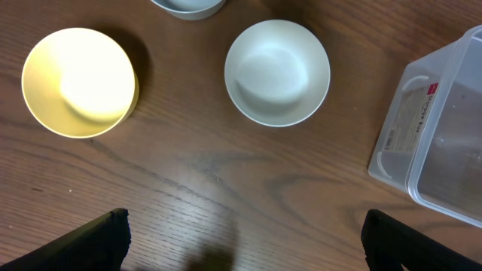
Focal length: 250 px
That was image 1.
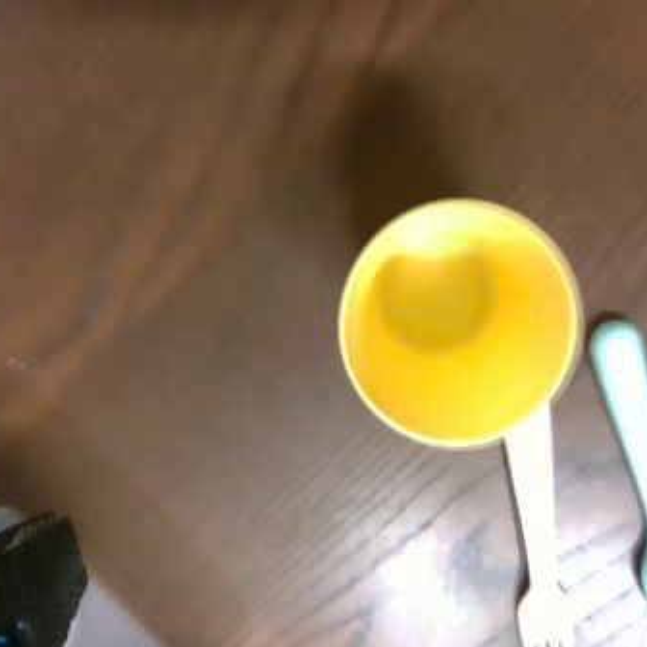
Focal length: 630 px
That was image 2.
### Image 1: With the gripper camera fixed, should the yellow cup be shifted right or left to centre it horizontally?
right

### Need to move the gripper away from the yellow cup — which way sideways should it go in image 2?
left

